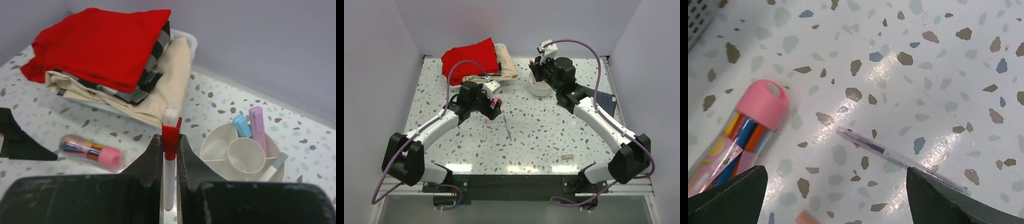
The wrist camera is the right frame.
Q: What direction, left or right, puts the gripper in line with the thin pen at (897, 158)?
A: Right
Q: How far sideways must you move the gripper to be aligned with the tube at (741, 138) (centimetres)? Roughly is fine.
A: Left 9 centimetres
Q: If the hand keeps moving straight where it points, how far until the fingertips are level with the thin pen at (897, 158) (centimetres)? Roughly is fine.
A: About 8 centimetres
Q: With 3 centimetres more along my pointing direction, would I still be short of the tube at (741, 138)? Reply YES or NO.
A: YES
